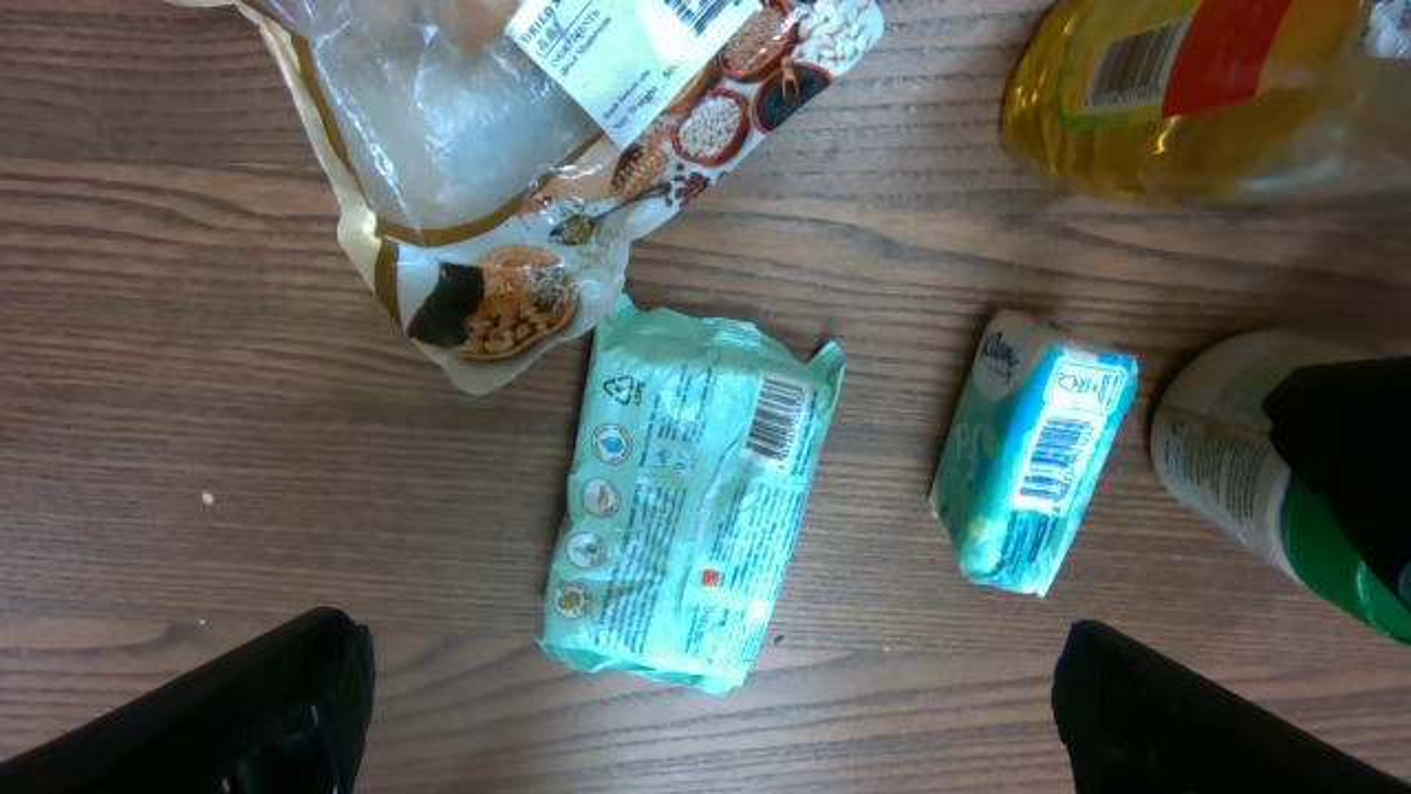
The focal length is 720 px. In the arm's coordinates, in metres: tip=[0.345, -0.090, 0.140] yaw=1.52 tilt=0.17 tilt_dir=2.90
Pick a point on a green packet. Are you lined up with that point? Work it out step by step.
Green packet: pixel (708, 409)
Where the gripper would land: (692, 391)
Error right in the picture ≈ 0.005 m
Error up in the picture ≈ -0.006 m
Picture right, in the arm's axes = (cos(yaw), sin(yaw)) = (cos(1.52), sin(1.52)) = (0.051, 0.999)
Picture up, in the arm's axes = (-sin(yaw), cos(yaw)) = (-0.999, 0.051)
Move = error right · picture right + error up · picture up = 0.005 · (0.051, 0.999) + (-0.006) · (-0.999, 0.051) = (0.006, 0.005) m
New position = tip + move = (0.345, -0.090) + (0.006, 0.005) = (0.351, -0.085) m
Length of the move = √(0.006² + 0.005²) = 0.008 m
Lined up (within 0.02 m)? 0.008 < 0.02, so yes
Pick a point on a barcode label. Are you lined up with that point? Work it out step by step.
Barcode label: pixel (781, 406)
Where the gripper would land: (692, 391)
Error right in the picture ≈ 0.027 m
Error up in the picture ≈ -0.006 m
Picture right, in the arm's axes = (cos(yaw), sin(yaw)) = (cos(1.52), sin(1.52)) = (0.051, 0.999)
Picture up, in the arm's axes = (-sin(yaw), cos(yaw)) = (-0.999, 0.051)
Move = error right · picture right + error up · picture up = 0.027 · (0.051, 0.999) + (-0.006) · (-0.999, 0.051) = (0.007, 0.027) m
New position = tip + move = (0.345, -0.090) + (0.007, 0.027) = (0.352, -0.063) m
Length of the move = √(0.007² + 0.027²) = 0.028 m
Lined up (within 0.02 m)? 0.028 ≥ 0.02, so no
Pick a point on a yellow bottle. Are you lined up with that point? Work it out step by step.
Yellow bottle: pixel (1218, 100)
Where the gripper would land: (692, 391)
Error right in the picture ≈ 0.094 m
Error up in the picture ≈ 0.076 m
Picture right, in the arm's axes = (cos(yaw), sin(yaw)) = (cos(1.52), sin(1.52)) = (0.051, 0.999)
Picture up, in the arm's axes = (-sin(yaw), cos(yaw)) = (-0.999, 0.051)
Move = error right · picture right + error up · picture up = 0.094 · (0.051, 0.999) + 0.076 · (-0.999, 0.051) = (-0.071, 0.098) m
New position = tip + move = (0.345, -0.090) + (-0.071, 0.098) = (0.274, 0.008) m
Length of the move = √((-0.071)² + 0.098²) = 0.121 m
Lined up (within 0.02 m)? 0.121 ≥ 0.02, so no
